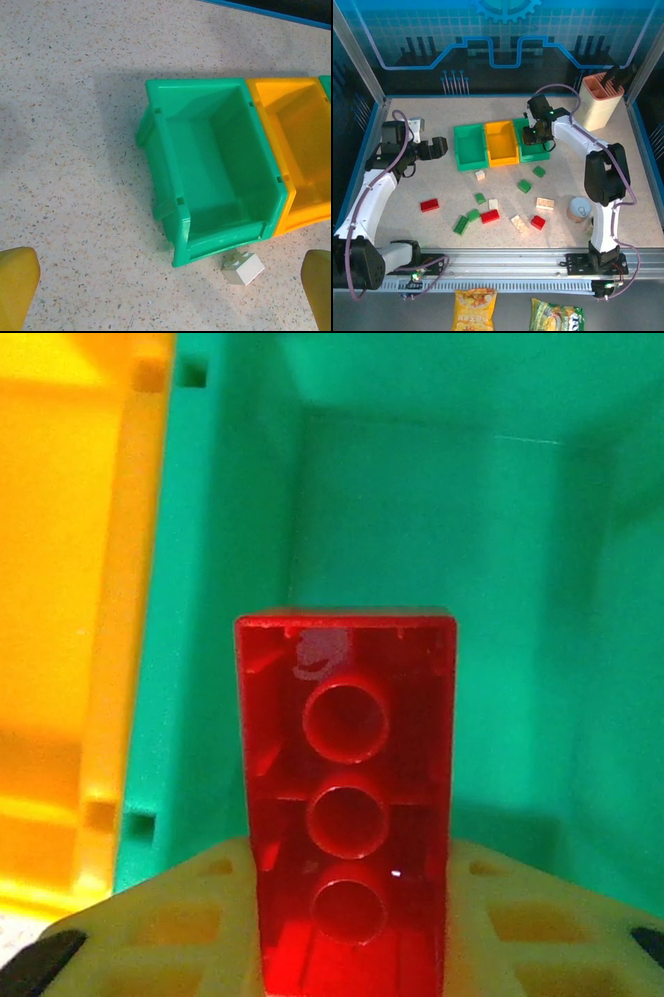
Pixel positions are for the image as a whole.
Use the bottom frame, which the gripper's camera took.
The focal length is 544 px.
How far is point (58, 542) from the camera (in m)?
0.187
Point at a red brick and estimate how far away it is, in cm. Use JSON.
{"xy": [348, 797], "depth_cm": 8.5}
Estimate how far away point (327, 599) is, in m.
0.177
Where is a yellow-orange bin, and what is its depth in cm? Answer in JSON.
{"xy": [26, 610], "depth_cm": 18.9}
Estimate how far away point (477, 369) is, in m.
0.133
